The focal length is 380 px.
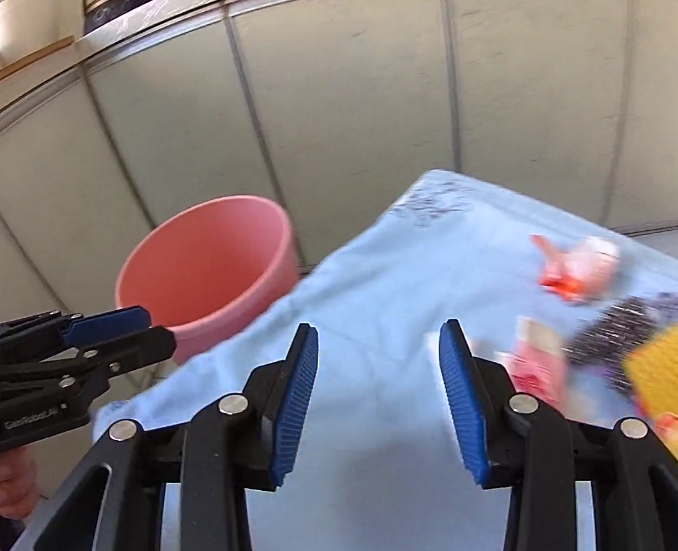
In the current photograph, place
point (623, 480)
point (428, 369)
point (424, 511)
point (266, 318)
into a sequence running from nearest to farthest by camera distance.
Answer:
point (623, 480), point (424, 511), point (428, 369), point (266, 318)

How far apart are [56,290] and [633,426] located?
818 mm

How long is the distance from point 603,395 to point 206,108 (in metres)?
0.794

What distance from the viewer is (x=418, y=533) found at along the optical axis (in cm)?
18.8

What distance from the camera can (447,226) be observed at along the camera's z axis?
1.172ft

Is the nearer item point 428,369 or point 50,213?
point 428,369

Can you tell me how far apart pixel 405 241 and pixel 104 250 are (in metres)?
0.713

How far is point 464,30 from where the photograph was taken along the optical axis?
1.809 ft

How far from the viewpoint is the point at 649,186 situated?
0.720 m

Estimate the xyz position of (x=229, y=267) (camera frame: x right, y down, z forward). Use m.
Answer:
(-0.160, -0.009, 0.541)

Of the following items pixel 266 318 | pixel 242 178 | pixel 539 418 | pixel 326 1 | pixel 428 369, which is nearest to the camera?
pixel 539 418

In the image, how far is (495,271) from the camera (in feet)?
1.029

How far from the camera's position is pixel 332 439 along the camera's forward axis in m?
0.246

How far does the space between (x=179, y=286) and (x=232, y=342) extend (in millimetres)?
234

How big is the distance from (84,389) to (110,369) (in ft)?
0.080

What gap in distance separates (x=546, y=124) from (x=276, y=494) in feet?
2.568

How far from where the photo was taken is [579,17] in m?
0.484

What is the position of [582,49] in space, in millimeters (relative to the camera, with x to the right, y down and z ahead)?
(465, -429, 530)

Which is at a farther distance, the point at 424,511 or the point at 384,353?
the point at 384,353

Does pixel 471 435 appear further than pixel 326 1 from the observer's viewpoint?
No

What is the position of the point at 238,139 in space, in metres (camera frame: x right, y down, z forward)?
(-0.216, -0.280, 0.748)

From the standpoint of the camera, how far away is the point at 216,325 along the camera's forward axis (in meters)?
0.334

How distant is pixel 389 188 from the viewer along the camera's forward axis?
811 millimetres
